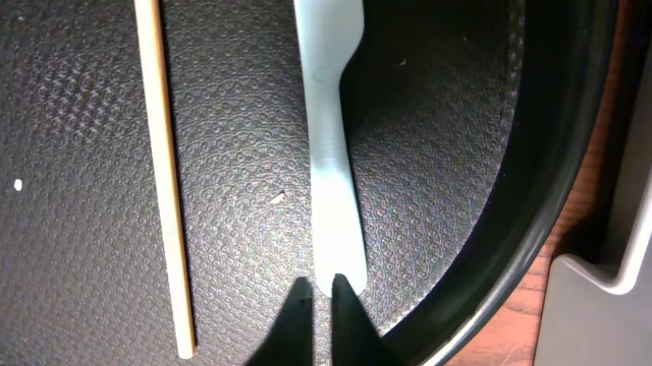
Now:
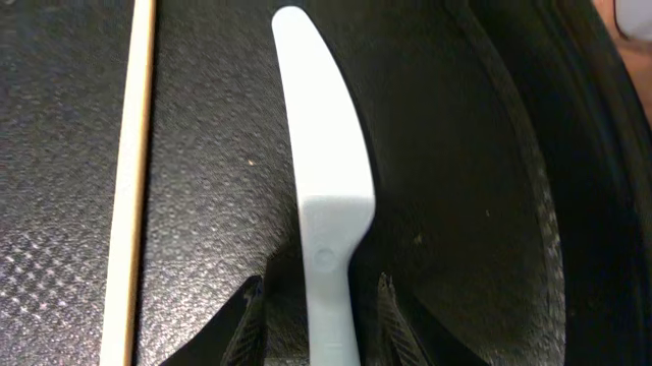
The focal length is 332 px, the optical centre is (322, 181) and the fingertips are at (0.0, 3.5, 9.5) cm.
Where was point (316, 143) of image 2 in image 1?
out of view
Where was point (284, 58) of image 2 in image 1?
out of view
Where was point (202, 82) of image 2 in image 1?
out of view
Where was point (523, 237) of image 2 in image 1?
[490, 58]
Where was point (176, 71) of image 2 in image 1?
out of view
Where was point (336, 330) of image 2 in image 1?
[329, 131]
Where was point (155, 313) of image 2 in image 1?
[188, 126]
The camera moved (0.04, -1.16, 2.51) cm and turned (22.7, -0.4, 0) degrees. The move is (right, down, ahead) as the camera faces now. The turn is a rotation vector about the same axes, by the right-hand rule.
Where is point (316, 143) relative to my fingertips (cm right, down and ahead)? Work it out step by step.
In image 1: out of view, so can't triangulate
Estimated depth ≈ 10.0 cm
Right of the camera = (x − centre x) × depth / focal length = (316 − 322) × 10.0 / 332 = -0.2 cm
Down from the camera = (y − centre y) × depth / focal length = (143 − 181) × 10.0 / 332 = -1.1 cm
From the fingertips = (right, down, depth) − fingertips = (-0.2, -1.1, 10.0) − (0.0, 3.5, 9.5) = (-0.2, -4.6, 0.5) cm
Would the fingertips close on that exact spot? no
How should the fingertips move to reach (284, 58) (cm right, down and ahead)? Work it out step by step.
In image 1: out of view, so can't triangulate
Estimated depth ≈ 10.4 cm
Right of the camera = (x − centre x) × depth / focal length = (284 − 322) × 10.4 / 332 = -1.2 cm
Down from the camera = (y − centre y) × depth / focal length = (58 − 181) × 10.4 / 332 = -3.9 cm
From the fingertips = (right, down, depth) − fingertips = (-1.2, -3.9, 10.4) − (0.0, 3.5, 9.5) = (-1.2, -7.4, 0.9) cm
Would the fingertips close on that exact spot? no
